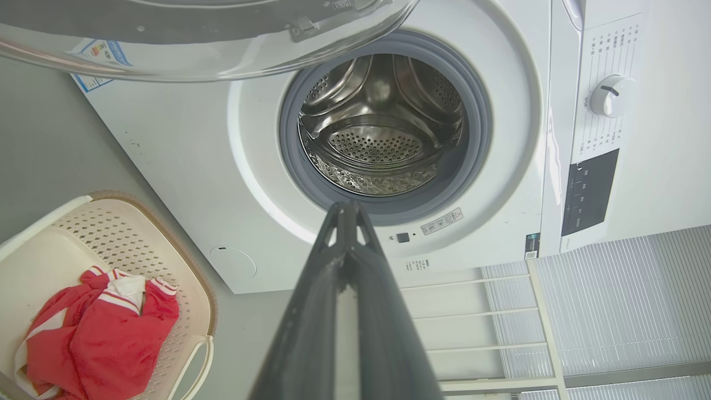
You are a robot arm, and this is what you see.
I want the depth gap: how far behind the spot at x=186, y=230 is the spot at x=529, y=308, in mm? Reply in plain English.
The range offset of the spot at x=529, y=308 beyond the spot at x=186, y=230 is 1086 millimetres.
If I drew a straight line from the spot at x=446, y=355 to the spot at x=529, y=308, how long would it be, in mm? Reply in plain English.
From the spot at x=446, y=355 to the spot at x=529, y=308 it is 593 millimetres.
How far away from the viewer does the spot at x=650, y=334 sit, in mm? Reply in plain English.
In camera coordinates, the spot at x=650, y=334 has a depth of 1422 millimetres.
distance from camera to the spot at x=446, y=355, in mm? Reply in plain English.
Along the camera's viewing axis, the spot at x=446, y=355 is 1829 millimetres out.
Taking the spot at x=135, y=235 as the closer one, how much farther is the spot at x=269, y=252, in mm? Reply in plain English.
In this image, the spot at x=269, y=252 is behind the spot at x=135, y=235 by roughly 189 millimetres.
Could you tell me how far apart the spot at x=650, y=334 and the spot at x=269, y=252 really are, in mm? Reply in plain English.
The distance from the spot at x=650, y=334 to the spot at x=269, y=252 is 2021 millimetres.
